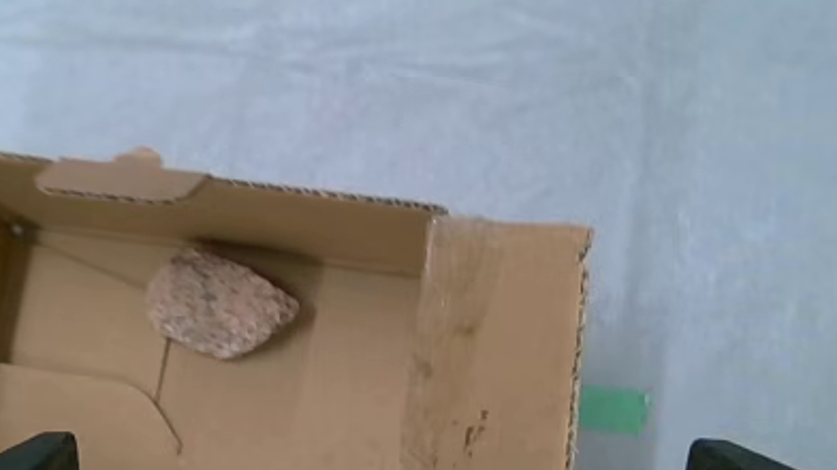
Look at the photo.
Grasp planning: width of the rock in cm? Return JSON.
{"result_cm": 6.1}

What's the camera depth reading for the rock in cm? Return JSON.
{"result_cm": 36.7}

